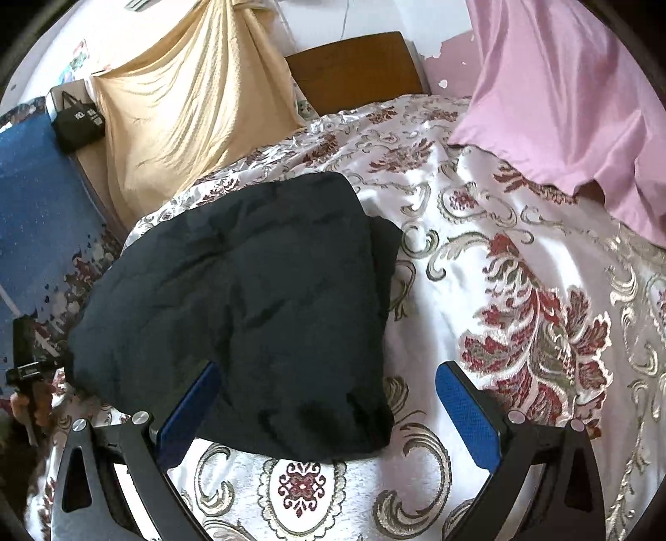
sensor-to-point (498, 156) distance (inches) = 12.5
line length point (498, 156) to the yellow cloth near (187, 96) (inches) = 56.7
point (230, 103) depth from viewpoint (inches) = 36.9
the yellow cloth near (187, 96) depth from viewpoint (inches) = 35.9
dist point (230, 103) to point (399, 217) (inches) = 45.8
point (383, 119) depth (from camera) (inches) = 28.9
